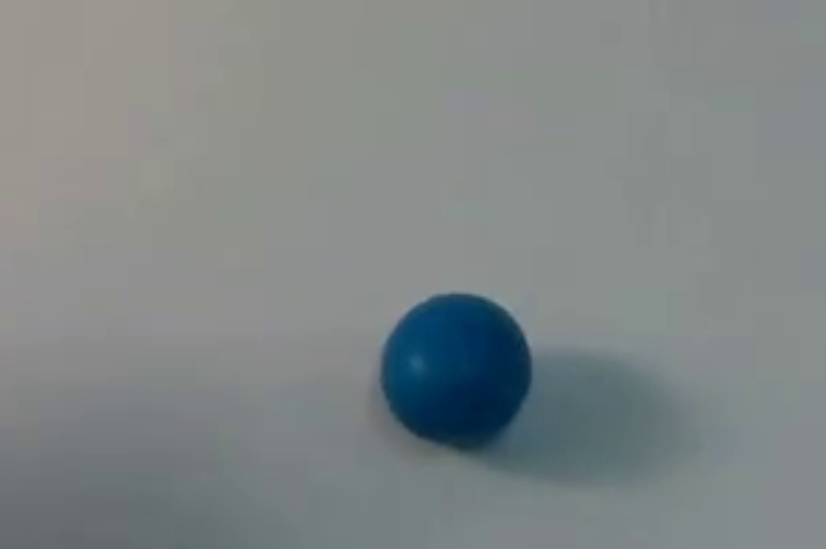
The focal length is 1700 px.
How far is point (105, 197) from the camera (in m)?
0.533
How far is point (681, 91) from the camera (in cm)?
56.6
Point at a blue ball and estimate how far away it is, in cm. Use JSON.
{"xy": [457, 351], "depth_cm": 46.9}
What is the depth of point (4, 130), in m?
0.545
